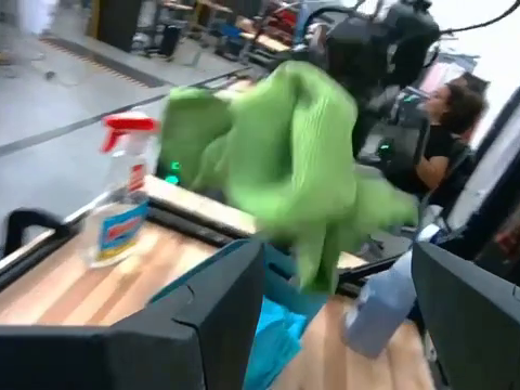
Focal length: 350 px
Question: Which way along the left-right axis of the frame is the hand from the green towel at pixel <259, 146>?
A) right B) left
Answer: A

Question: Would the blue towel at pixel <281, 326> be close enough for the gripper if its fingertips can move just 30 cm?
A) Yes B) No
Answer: B

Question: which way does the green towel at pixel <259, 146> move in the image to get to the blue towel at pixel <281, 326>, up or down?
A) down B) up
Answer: A

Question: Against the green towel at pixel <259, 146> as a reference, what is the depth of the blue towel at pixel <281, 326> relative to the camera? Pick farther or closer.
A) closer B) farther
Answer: B

